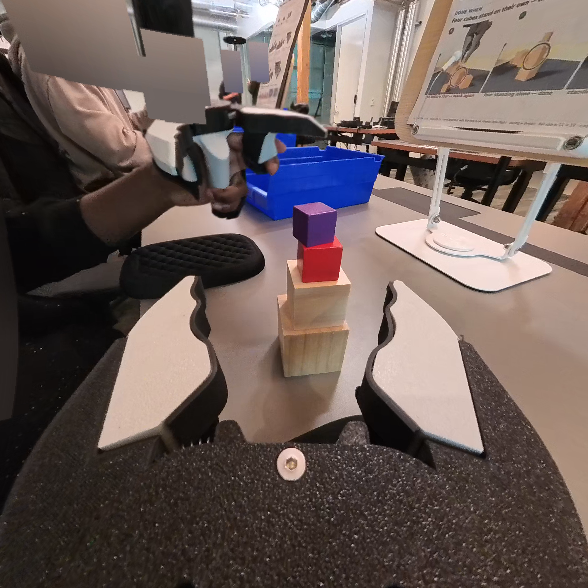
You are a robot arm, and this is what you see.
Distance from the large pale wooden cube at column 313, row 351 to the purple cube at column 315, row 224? 9.8 centimetres
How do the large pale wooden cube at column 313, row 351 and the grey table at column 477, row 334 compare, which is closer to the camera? The large pale wooden cube
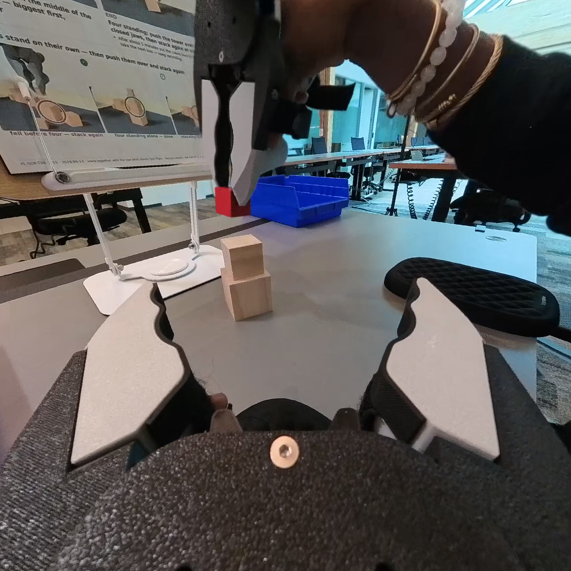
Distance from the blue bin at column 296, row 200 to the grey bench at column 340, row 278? 28.7 centimetres
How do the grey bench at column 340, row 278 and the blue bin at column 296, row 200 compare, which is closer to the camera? The grey bench
